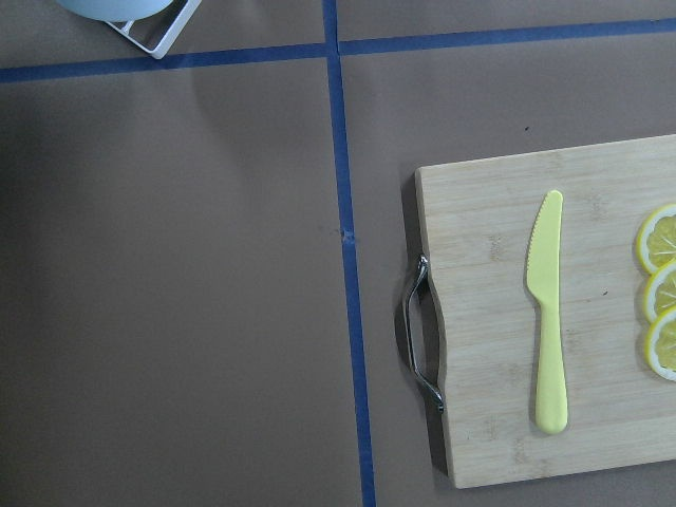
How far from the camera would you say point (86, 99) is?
0.348 meters

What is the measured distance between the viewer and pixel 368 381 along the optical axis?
1.203 ft

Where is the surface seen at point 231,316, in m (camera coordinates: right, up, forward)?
(-0.078, -0.044, 0.361)

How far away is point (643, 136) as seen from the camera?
0.360 meters

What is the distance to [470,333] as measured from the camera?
1.161 feet

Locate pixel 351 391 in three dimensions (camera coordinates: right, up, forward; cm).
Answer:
(0.9, -10.1, 36.7)

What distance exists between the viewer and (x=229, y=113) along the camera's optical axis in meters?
0.352

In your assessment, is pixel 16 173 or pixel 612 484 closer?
pixel 16 173

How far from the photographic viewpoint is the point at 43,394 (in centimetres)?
35.9

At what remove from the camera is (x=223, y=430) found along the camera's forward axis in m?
0.365

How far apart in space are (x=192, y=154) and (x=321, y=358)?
17.5cm

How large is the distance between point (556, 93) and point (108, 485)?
1.439 ft

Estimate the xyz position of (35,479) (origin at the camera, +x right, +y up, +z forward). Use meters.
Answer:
(-0.225, -0.166, 0.363)

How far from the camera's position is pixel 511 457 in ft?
1.188

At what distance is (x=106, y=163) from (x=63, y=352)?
141 millimetres

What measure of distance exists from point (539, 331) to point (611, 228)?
0.292 feet

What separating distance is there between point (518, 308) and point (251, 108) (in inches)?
9.42

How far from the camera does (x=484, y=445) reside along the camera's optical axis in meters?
0.361

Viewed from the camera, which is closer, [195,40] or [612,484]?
[195,40]

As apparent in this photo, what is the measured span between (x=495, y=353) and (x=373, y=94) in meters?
0.207
